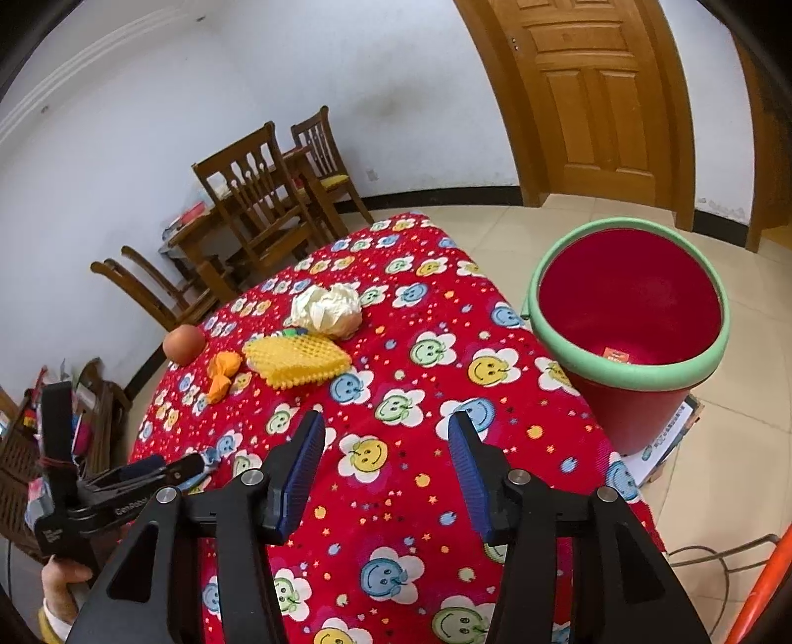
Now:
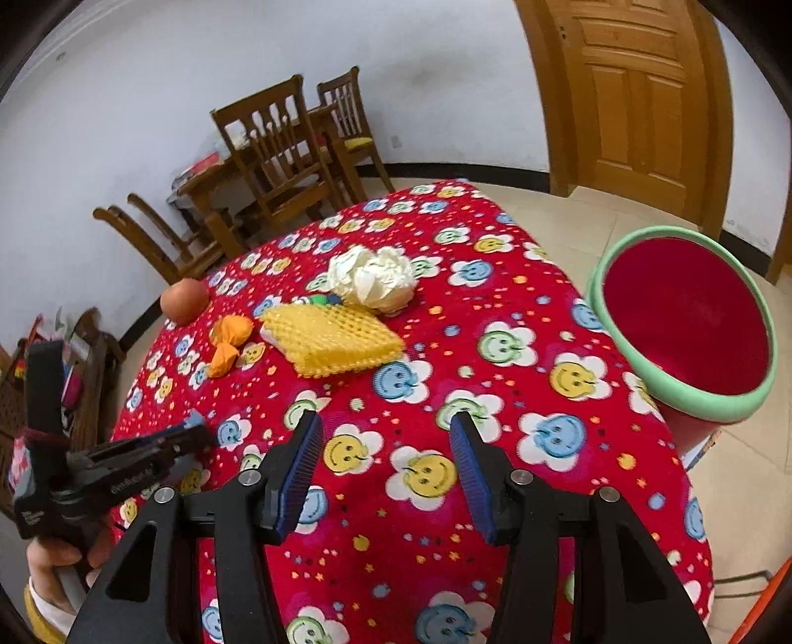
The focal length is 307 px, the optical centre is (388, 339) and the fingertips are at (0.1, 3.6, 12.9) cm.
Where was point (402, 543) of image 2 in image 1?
[349, 509]
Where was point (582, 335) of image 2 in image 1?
[499, 332]
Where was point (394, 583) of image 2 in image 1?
[343, 542]
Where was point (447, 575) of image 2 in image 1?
[382, 533]
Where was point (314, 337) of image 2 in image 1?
[281, 359]
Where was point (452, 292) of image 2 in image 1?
[394, 313]
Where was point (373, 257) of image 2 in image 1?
[326, 293]
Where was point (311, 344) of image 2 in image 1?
[276, 364]
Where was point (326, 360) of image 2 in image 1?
[290, 375]
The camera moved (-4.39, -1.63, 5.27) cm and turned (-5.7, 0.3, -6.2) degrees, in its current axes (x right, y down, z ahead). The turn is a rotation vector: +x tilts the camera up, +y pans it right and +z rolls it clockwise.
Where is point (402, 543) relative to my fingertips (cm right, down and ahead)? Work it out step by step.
In image 1: (349, 509)
Lens distortion: too large to triangulate
Estimated depth: about 13.2 cm
Right of the camera: about 0.7 cm
Down from the camera: about 10.4 cm
Offset = (right, down, depth) - fingertips = (0.7, 10.4, 13.2) - (0.1, 3.6, 12.9) = (0.6, 6.8, 0.3) cm
Between the fingers? no
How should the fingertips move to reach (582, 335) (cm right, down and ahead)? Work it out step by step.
In image 1: (499, 332)
Lens distortion: too large to triangulate
Estimated depth: about 17.8 cm
Right of the camera: about 13.1 cm
Down from the camera: about -0.3 cm
Offset = (right, down, depth) - fingertips = (13.1, -0.3, 17.8) - (0.1, 3.6, 12.9) = (13.0, -3.9, 4.9) cm
Between the fingers? no
